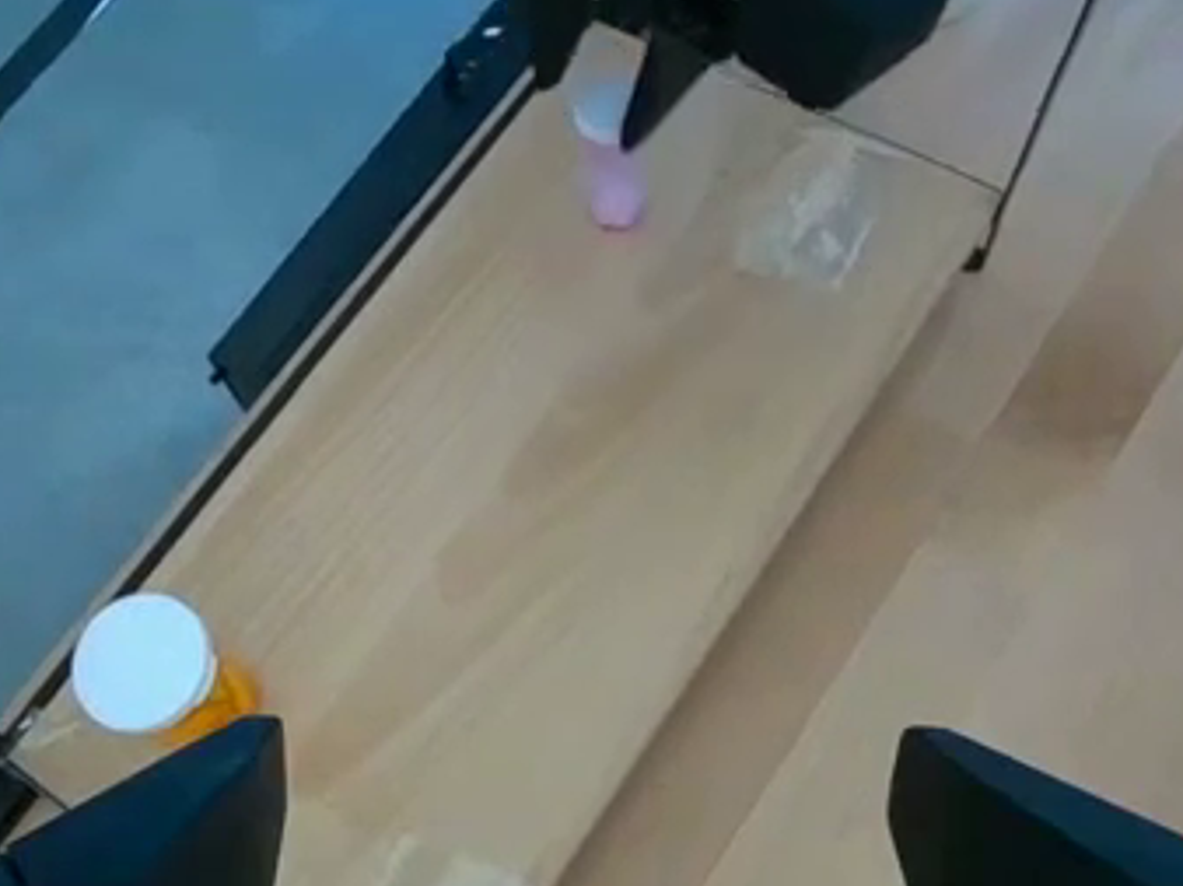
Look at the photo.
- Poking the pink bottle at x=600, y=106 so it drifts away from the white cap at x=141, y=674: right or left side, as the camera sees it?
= left
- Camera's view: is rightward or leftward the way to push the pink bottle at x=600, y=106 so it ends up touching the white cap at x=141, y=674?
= leftward
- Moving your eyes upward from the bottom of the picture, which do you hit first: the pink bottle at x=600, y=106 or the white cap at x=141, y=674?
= the white cap
